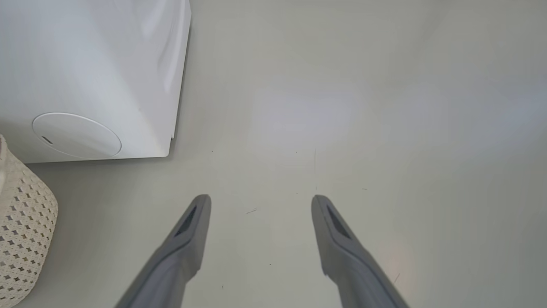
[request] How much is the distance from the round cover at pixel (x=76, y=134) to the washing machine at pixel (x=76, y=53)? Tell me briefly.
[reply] roughly 5.6 in
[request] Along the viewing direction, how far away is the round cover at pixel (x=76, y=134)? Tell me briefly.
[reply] Roughly 12.5 in from the viewpoint.
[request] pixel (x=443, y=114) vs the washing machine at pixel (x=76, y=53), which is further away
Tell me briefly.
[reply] Pixel (x=443, y=114) is deeper.
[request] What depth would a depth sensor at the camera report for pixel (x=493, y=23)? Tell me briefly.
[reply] I'd say 25.9 in.
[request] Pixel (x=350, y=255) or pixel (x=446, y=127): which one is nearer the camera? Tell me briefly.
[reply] That's pixel (x=350, y=255).
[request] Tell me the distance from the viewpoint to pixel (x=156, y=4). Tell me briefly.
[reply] Pixel (x=156, y=4) sits about 13.7 in away.
